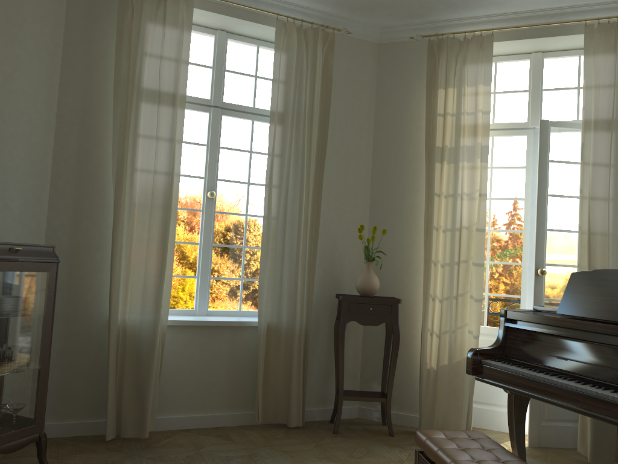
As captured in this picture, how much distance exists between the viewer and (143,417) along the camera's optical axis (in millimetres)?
3876

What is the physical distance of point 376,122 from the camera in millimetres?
5032

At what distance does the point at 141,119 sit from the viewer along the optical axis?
13.4 feet

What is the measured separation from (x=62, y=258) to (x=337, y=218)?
2.29m

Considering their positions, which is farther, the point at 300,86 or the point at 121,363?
the point at 300,86

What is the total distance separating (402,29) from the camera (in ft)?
16.2

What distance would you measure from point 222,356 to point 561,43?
3.93 meters

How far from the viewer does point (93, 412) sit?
13.1ft

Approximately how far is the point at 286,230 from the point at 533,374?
225 centimetres

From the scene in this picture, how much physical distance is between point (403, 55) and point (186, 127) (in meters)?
2.10

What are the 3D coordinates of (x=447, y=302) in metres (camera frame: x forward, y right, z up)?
(4.49, 1.16, -0.59)

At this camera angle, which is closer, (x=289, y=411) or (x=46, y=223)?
(x=46, y=223)

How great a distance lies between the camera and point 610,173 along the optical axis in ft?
13.5

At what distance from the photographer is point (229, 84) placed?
4.82 meters

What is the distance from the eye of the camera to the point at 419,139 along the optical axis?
16.0 ft

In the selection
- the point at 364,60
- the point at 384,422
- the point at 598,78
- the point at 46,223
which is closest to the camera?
the point at 46,223

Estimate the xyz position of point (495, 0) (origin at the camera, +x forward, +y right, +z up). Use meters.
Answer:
(4.37, 1.52, 1.89)

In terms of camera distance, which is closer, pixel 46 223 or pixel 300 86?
pixel 46 223

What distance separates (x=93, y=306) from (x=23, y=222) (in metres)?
0.78

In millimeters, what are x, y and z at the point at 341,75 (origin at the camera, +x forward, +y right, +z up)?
(4922, 302, 1440)

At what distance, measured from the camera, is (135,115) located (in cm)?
401

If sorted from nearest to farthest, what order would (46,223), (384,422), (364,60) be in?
(46,223)
(384,422)
(364,60)

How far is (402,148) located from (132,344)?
2860mm
